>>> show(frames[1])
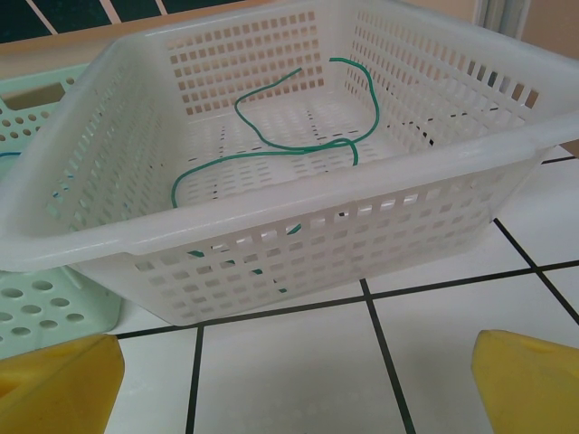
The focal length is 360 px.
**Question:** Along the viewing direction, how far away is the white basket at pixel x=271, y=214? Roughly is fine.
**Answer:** Estimated at 12 cm.

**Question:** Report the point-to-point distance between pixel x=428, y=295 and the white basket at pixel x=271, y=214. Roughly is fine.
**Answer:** Approximately 13 cm.

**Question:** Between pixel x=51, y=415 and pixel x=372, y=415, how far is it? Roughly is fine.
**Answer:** Approximately 13 cm.

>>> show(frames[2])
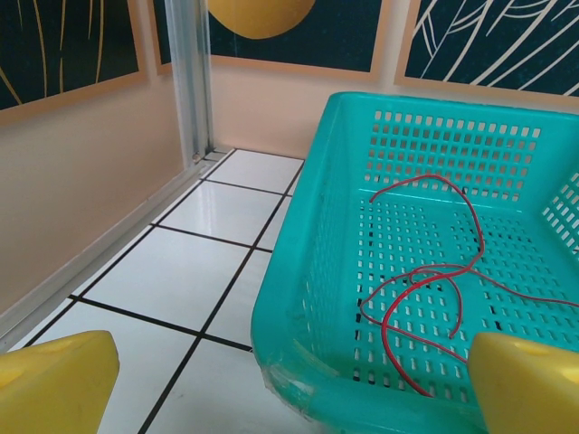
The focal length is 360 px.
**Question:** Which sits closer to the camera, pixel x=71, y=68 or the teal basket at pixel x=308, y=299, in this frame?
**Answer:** The teal basket at pixel x=308, y=299 is nearer the lens.

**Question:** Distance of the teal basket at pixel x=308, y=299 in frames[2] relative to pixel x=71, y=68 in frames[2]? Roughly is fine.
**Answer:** I get 31 cm.

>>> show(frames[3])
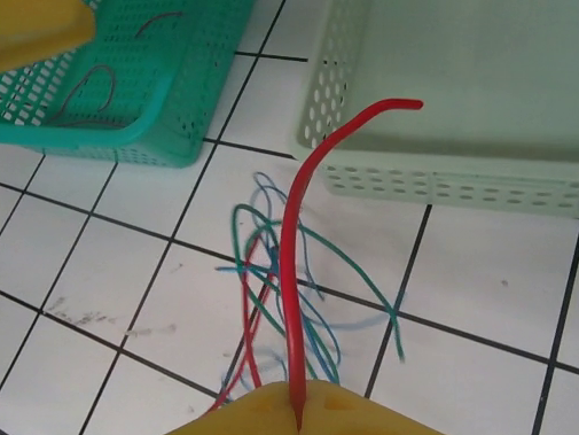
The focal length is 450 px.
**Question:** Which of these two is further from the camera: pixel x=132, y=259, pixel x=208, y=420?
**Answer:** I think pixel x=132, y=259.

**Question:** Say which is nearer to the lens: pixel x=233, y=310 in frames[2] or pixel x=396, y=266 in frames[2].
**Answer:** I'd say pixel x=233, y=310 in frames[2].

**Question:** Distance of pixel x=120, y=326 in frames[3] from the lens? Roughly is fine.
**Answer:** About 37 cm.

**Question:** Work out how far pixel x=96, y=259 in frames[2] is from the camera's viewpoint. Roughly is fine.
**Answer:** Roughly 32 cm.

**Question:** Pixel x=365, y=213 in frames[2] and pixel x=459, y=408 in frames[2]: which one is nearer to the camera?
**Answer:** I'd say pixel x=459, y=408 in frames[2].

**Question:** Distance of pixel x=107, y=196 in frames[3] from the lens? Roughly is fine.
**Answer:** The depth is 43 cm.

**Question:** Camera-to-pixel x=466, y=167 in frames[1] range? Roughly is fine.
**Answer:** 13 cm or so.

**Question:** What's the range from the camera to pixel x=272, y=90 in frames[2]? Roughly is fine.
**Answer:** That's 48 cm.

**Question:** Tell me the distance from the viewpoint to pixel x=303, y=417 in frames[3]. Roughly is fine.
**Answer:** The depth is 7 cm.

